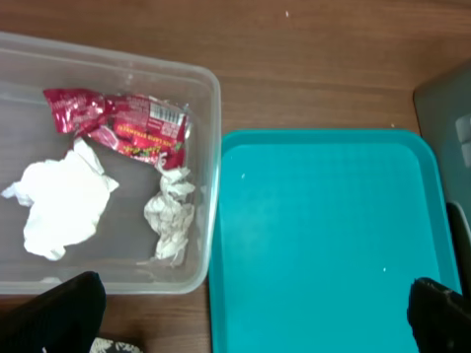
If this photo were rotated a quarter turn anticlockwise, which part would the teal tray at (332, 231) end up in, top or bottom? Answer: Top
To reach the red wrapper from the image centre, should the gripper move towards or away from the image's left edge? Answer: Towards
